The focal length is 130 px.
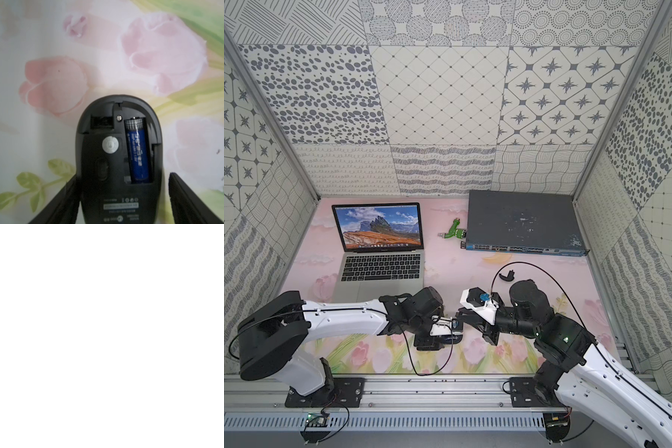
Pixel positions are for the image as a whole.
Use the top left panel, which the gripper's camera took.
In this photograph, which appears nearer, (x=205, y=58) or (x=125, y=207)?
(x=125, y=207)

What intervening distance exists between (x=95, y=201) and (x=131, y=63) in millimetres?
100

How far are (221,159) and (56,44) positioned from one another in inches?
6.88

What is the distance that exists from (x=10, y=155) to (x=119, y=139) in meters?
0.112

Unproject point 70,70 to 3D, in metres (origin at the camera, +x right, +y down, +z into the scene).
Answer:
(-0.037, -0.036, 0.120)

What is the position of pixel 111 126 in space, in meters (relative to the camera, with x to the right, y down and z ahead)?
(0.000, 0.009, 0.082)

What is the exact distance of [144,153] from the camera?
0.077 m

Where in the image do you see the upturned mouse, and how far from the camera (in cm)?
(100, 151), 8.0 cm

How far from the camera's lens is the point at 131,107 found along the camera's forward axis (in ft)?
0.260

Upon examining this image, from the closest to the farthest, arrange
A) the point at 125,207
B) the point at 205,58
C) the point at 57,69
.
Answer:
the point at 125,207 < the point at 205,58 < the point at 57,69

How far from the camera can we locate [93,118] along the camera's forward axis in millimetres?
84

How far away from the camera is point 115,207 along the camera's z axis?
7.8 cm

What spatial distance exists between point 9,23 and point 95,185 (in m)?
0.163

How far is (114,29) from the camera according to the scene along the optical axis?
0.114 meters

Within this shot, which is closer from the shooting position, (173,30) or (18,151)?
(173,30)

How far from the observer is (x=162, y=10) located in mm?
107

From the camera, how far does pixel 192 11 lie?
102mm

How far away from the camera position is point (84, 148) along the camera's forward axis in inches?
3.21
